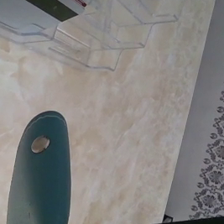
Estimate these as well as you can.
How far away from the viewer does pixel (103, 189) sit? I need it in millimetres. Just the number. 427
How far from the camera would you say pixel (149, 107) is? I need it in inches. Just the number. 19.9
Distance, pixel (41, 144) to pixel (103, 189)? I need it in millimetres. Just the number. 334
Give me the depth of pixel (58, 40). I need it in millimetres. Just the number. 275
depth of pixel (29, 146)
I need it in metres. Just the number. 0.106
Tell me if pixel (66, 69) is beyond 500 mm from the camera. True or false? False
